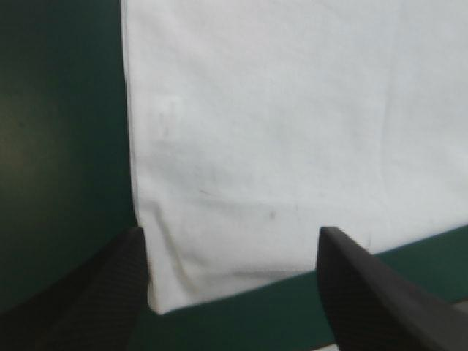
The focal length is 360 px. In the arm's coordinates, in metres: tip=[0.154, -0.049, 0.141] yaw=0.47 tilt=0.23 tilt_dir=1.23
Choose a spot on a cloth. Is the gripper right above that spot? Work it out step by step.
Cloth: at (287, 118)
Where the gripper would land: (214, 198)
Gap right in the image ≈ 0.038 m
Gap up in the image ≈ 0.037 m
Image right, in the arm's axes = (cos(yaw), sin(yaw)) = (cos(0.47), sin(0.47)) = (0.892, 0.453)
Image up, in the arm's axes = (-sin(yaw), cos(yaw)) = (-0.453, 0.892)
Move = gap right × image right + gap up × image up = 0.038 × (0.892, 0.453) + 0.037 × (-0.453, 0.892) = (0.017, 0.050) m
Goal = tip + move = (0.154, -0.049) + (0.017, 0.050) = (0.171, 0.001) m
Distance to move = √(0.017² + 0.050²) = 0.053 m
Lined up (within 0.02 m)? 0.053 ≥ 0.02, so no
